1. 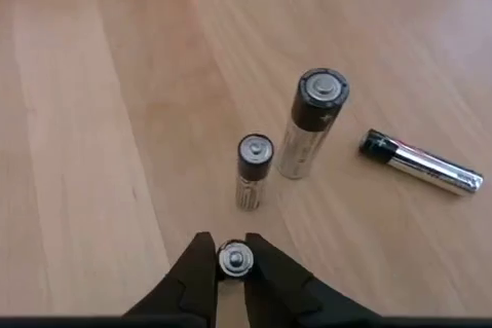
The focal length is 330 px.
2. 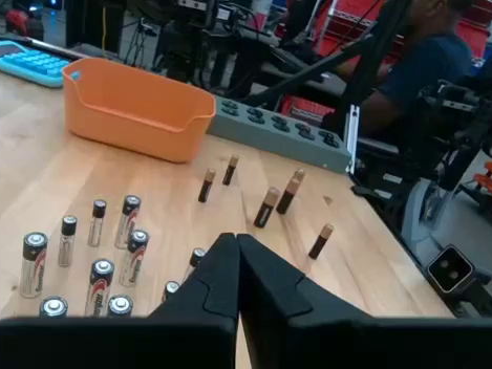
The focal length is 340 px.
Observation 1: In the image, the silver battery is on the right.
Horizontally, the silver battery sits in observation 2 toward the left.
